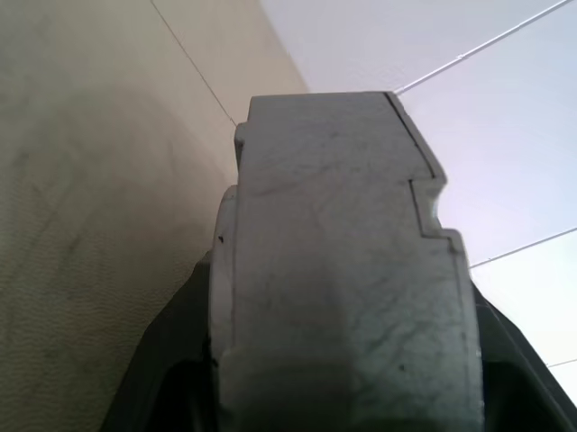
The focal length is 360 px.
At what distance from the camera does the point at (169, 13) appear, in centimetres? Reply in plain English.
I'd say 19.6cm.

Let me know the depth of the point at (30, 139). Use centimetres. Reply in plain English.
About 8.5cm from the camera.

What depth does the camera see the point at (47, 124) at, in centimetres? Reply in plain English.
I'd estimate 9.1cm.

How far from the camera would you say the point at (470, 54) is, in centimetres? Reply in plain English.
It's about 54.2cm away.

